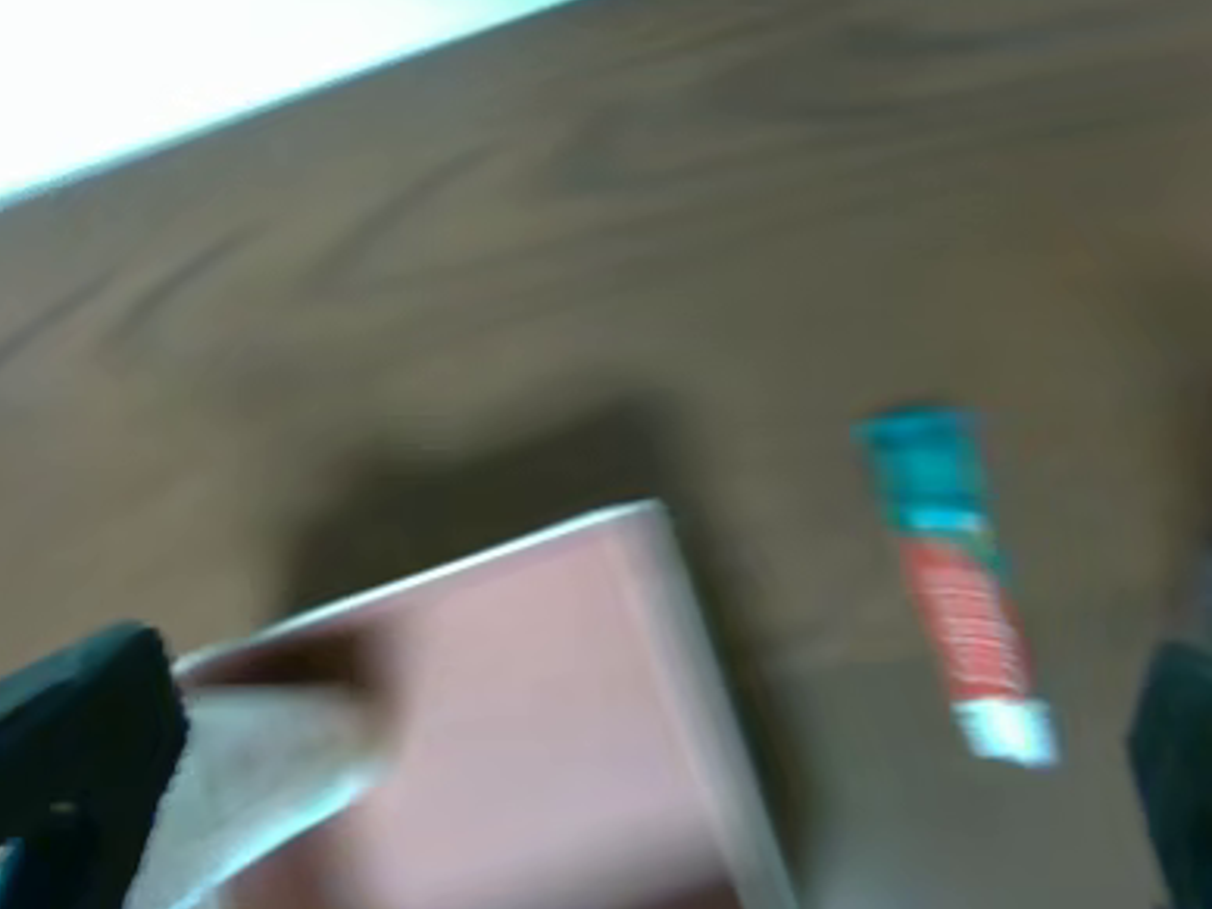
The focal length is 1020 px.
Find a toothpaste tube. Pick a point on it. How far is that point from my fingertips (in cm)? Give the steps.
Where the fingertips would meet: at (638, 717), depth ≈ 9.5 cm
Toothpaste tube: at (916, 438), depth ≈ 44.5 cm
Forward = object depth - fingertip depth = 44.5 - 9.5 = 35.0 cm
Right of the fingertips ≈ 12.2 cm
Down from the fingertips ≈ 0.6 cm
Total distance = √(forward² + right² + down²) = √(35.0² + 12.2² + 0.6²) = 37.1 cm
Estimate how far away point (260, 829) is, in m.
0.337
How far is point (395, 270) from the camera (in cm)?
49.6
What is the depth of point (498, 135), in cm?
50.7
